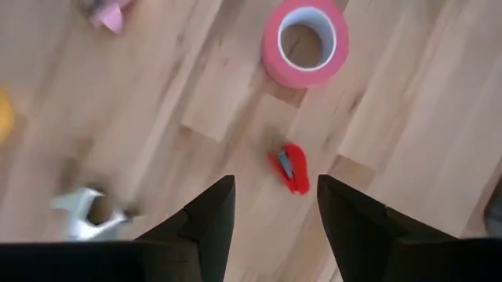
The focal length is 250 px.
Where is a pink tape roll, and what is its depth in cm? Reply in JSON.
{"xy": [316, 14], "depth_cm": 17.2}
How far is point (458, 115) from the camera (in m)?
0.21
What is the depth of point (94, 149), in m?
0.19
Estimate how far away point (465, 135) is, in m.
0.21
